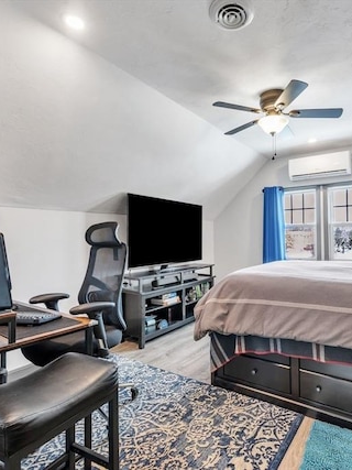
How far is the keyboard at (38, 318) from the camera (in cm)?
161.7
